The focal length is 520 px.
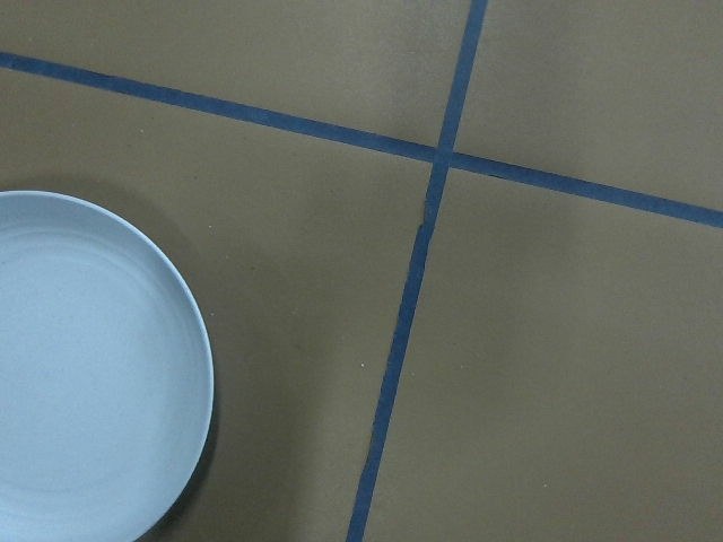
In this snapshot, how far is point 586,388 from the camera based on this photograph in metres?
0.329

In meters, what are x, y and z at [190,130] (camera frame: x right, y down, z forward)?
(-0.110, -0.089, 0.334)

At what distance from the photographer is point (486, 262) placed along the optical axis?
13.02 inches

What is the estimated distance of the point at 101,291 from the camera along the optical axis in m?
0.330

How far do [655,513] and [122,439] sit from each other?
13.37 inches

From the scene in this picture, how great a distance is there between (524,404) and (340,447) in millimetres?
120

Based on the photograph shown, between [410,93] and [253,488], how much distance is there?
27.1cm

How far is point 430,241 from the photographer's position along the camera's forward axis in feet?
1.087

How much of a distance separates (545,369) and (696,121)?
184 millimetres

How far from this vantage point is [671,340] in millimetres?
328

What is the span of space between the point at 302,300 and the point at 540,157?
176 mm

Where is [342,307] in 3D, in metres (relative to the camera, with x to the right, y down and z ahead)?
(-0.013, 0.024, 0.332)

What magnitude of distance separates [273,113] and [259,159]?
1.22 inches

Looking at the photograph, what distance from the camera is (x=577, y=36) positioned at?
33.0 cm

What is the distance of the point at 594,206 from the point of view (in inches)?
12.97

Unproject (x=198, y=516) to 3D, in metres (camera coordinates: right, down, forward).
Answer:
(-0.105, 0.159, 0.334)

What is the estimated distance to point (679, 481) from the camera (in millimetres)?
328

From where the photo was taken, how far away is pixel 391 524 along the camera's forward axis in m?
0.331
